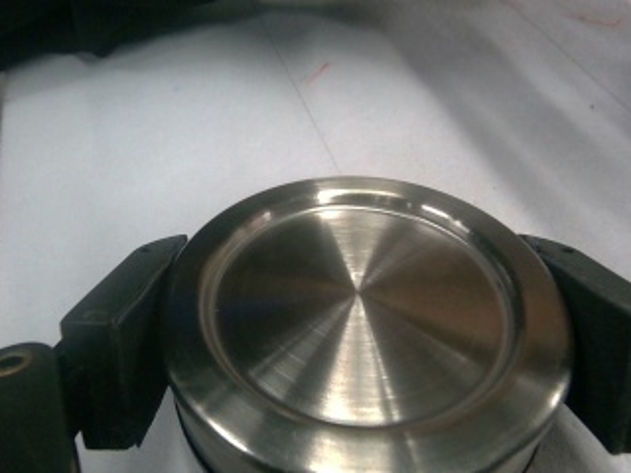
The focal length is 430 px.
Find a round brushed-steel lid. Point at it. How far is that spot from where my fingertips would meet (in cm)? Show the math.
Where the fingertips would meet: at (344, 261), depth ≈ 11.2 cm
Round brushed-steel lid: at (367, 330), depth ≈ 7.0 cm
Ahead = object depth - fingertip depth = 7.0 - 11.2 = -4.2 cm
Right of the fingertips ≈ 0.0 cm
Down from the fingertips ≈ 0.9 cm
Straight-line distance = √(ahead² + right² + down²) = √((-4.2)² + 0.0² + 0.9²) = 4.3 cm
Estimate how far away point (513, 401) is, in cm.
6.1
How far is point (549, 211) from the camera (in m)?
0.118
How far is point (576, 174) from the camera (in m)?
0.124
